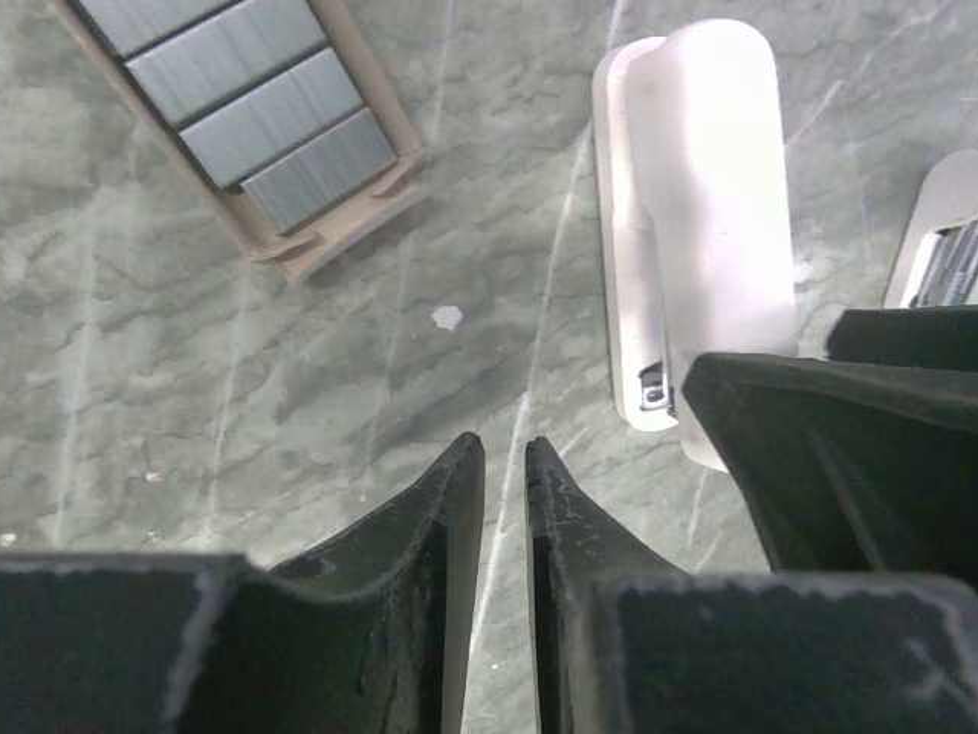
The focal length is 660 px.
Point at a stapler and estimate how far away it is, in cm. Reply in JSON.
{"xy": [686, 87], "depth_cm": 13.9}
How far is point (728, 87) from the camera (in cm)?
14.0
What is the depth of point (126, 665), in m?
0.031
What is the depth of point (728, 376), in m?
0.129
